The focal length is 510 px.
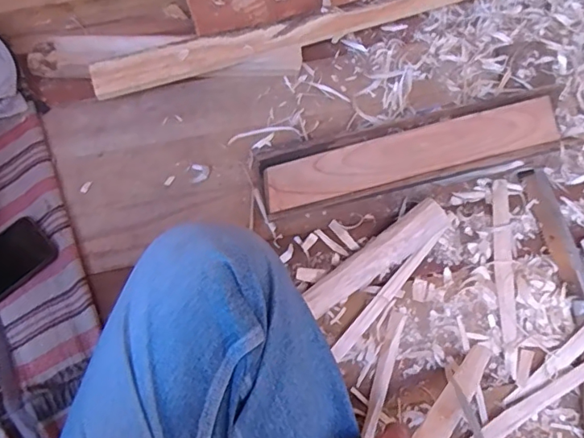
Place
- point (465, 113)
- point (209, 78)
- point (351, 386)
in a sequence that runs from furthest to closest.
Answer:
1. point (209, 78)
2. point (465, 113)
3. point (351, 386)

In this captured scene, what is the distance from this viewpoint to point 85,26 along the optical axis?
79.1cm

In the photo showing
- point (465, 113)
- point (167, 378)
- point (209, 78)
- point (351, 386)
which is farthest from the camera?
point (209, 78)

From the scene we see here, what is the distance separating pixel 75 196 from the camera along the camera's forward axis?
692 millimetres

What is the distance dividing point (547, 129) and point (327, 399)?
18.17 inches

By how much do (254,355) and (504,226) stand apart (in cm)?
41.9

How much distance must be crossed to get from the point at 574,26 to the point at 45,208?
0.820 metres

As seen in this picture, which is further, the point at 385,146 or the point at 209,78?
the point at 209,78

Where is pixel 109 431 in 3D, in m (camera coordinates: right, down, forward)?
(-0.141, 0.163, 0.395)

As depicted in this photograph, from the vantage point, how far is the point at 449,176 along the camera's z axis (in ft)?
2.213

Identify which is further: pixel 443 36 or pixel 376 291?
pixel 443 36

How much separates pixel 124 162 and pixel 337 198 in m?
0.305

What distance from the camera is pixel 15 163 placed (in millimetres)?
697

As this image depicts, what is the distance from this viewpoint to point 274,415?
412 millimetres

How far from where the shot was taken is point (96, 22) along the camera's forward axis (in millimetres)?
795

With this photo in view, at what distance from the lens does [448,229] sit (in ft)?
2.214

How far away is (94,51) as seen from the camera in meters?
0.727

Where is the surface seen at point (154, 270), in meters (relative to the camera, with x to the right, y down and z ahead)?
(-0.111, 0.042, 0.413)

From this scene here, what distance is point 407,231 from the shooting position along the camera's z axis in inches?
25.48

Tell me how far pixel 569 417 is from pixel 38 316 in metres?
0.642

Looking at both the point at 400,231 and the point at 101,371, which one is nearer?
the point at 101,371

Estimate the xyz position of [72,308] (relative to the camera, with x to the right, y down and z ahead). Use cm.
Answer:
(-27.0, 11.1, 63.2)

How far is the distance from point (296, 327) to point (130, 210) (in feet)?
1.133
